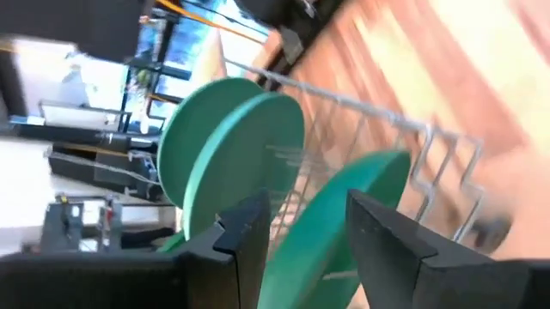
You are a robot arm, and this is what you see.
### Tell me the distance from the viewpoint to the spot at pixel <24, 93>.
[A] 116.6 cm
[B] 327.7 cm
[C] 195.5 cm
B

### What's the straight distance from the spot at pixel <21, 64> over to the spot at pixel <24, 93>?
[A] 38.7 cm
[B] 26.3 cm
A

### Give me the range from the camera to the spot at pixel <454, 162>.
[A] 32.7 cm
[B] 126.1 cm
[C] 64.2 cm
A

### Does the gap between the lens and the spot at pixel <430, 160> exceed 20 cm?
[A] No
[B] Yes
B

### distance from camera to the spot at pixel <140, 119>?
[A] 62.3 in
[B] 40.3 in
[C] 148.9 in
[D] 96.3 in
D

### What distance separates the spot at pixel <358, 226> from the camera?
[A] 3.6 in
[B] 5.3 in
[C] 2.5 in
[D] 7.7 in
A

